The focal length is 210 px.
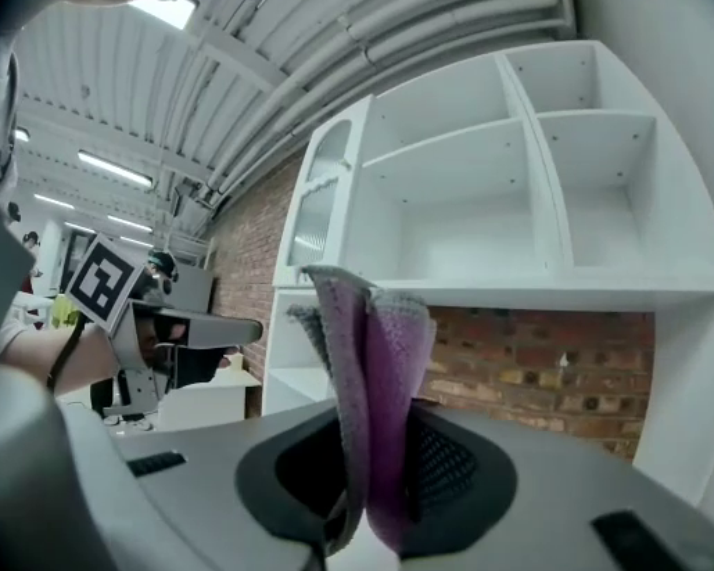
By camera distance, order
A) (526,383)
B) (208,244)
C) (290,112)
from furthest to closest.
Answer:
(208,244), (290,112), (526,383)

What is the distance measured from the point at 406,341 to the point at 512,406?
599mm

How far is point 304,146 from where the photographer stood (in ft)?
5.079

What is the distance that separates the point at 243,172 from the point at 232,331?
2.400 metres

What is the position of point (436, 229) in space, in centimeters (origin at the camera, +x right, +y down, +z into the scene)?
(23.9, -17.4, 60.1)

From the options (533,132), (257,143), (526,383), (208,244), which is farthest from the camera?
(208,244)

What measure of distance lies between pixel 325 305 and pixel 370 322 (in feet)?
0.064

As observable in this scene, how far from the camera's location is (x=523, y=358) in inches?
17.04

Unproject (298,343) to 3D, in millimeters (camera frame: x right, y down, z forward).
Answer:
(-199, 193, 687)

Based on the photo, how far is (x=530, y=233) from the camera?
0.419 meters

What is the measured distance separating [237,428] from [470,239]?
0.614m

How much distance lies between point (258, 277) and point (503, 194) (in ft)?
5.035

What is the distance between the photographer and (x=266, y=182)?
1881 mm

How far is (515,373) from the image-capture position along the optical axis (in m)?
0.437

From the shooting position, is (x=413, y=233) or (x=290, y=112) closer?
(x=413, y=233)

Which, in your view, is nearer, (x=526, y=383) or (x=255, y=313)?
(x=526, y=383)

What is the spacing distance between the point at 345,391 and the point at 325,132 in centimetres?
86.7

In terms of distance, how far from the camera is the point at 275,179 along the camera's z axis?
175.8cm

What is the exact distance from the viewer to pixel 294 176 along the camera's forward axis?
149.1cm

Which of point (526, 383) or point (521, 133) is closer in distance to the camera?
point (521, 133)

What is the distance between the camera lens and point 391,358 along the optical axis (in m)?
0.077

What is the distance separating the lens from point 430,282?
32.9 centimetres

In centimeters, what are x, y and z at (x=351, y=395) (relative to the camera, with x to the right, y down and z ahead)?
(-0.3, 4.1, 7.3)
